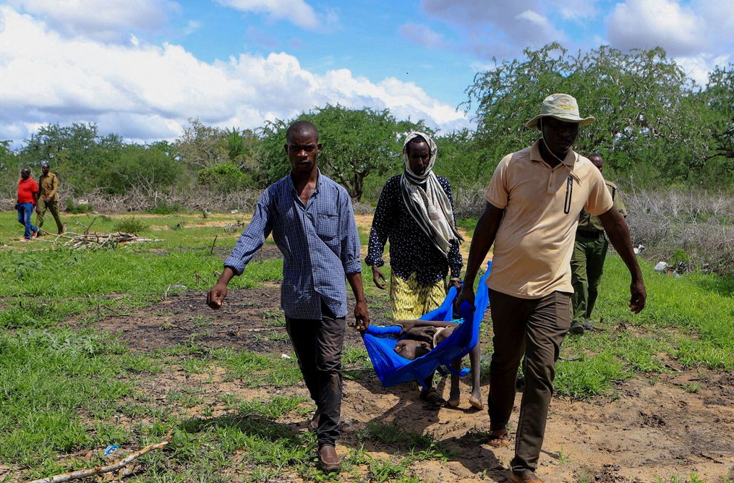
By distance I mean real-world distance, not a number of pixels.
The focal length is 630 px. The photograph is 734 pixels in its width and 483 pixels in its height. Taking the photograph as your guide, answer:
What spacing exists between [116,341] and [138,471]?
267 cm

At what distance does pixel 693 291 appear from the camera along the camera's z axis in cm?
917

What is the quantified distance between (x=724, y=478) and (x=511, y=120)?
16.8 m

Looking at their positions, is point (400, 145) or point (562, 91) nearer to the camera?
point (562, 91)

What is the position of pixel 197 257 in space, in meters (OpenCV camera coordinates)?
(-3.07, 0.29, 11.37)

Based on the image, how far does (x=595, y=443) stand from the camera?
4.16m

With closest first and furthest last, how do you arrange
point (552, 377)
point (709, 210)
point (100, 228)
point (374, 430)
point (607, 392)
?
point (552, 377)
point (374, 430)
point (607, 392)
point (709, 210)
point (100, 228)

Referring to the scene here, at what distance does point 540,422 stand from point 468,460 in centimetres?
63

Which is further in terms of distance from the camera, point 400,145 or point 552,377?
point 400,145

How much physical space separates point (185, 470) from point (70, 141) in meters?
46.2

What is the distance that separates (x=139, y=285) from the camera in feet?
28.7

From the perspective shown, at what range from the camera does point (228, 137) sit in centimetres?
4311

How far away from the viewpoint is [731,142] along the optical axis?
21166 millimetres

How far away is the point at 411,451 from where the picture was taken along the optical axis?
387 centimetres

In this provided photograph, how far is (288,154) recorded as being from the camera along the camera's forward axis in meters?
3.49

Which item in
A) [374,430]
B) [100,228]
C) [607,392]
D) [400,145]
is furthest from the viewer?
[400,145]

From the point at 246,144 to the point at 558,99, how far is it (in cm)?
4112

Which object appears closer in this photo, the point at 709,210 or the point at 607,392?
the point at 607,392

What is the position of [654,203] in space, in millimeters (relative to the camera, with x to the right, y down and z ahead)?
(6701, -896, 15122)

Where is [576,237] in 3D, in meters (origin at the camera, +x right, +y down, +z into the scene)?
(2.16, -0.04, 6.64)

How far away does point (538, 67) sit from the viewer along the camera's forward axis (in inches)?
793

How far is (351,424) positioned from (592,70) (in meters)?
17.8

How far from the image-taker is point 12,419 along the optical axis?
13.2 ft
